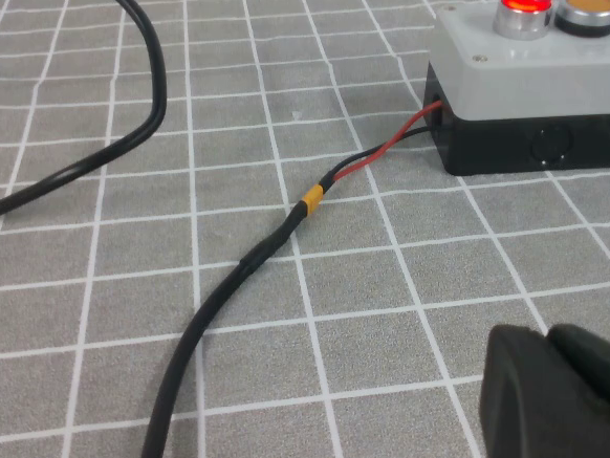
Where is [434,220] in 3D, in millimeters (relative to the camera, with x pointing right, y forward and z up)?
(65, 321, 4)

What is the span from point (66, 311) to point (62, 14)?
0.33 m

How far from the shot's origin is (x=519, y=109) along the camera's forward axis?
1.064ft

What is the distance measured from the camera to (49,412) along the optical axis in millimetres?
240

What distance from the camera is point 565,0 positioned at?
330mm

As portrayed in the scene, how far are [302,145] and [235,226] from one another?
0.265 feet

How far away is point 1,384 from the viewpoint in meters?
0.25

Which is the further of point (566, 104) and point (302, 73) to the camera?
point (302, 73)

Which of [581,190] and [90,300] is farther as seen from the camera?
[581,190]

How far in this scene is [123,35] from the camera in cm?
48.2

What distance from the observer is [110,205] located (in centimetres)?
33.3

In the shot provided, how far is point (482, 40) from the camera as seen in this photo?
0.33 metres

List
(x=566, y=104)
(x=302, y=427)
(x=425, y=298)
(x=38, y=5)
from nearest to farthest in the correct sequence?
(x=302, y=427) → (x=425, y=298) → (x=566, y=104) → (x=38, y=5)

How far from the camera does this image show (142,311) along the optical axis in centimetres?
27.7

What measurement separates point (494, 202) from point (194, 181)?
0.16 meters

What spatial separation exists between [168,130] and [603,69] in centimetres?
23.8

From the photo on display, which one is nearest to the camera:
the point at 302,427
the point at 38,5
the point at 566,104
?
the point at 302,427

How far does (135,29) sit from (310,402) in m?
0.36

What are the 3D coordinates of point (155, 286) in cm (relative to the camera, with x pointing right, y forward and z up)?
(-6.8, 28.9, -2.6)

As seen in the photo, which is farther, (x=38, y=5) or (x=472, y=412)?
(x=38, y=5)

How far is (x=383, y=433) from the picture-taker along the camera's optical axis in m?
0.23

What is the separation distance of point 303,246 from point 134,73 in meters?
0.21

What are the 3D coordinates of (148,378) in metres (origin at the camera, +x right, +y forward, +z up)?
(-0.062, 0.251, -0.060)
